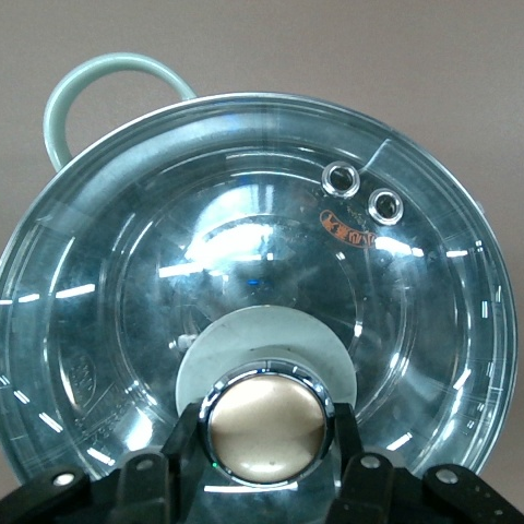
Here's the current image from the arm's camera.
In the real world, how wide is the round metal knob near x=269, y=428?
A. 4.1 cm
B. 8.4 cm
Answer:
A
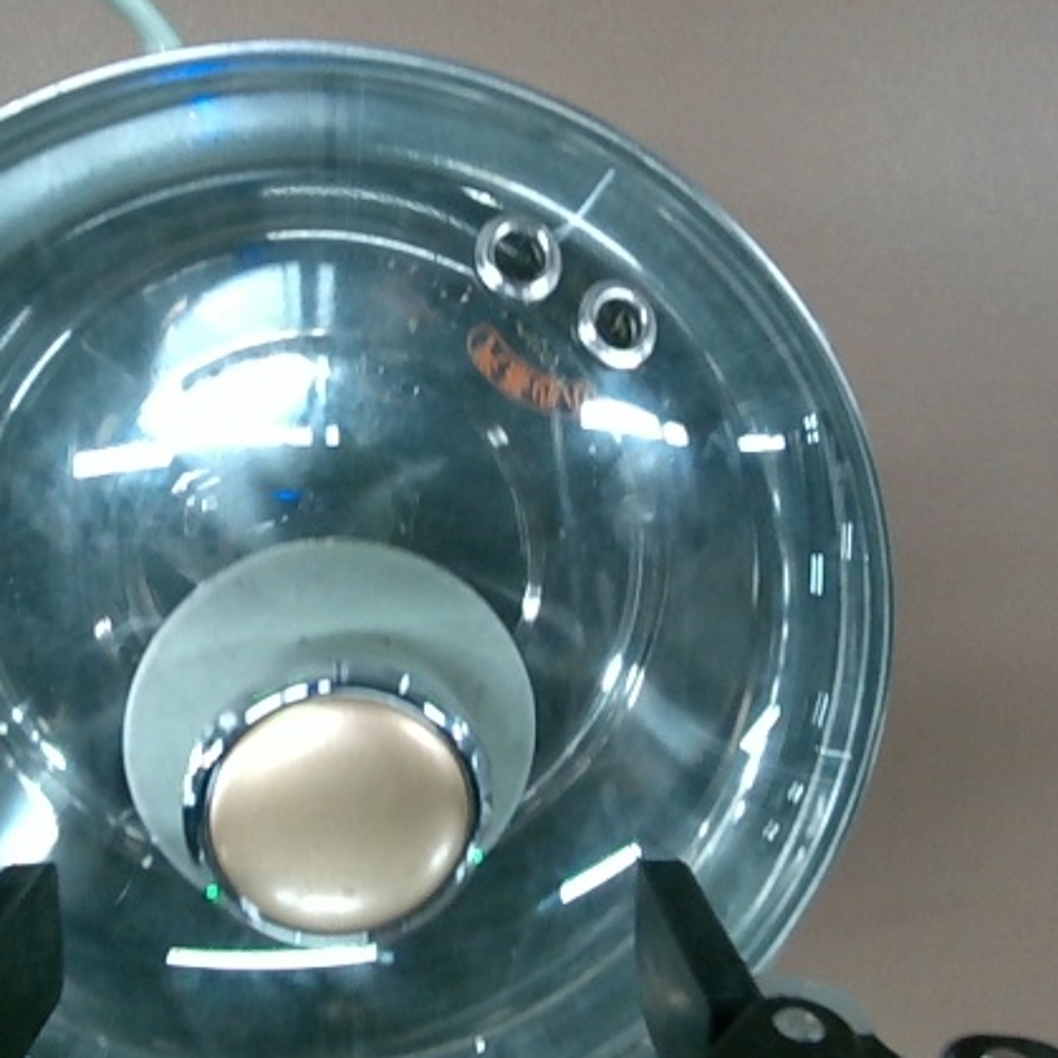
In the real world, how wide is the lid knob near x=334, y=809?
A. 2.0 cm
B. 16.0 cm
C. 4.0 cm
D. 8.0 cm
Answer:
C
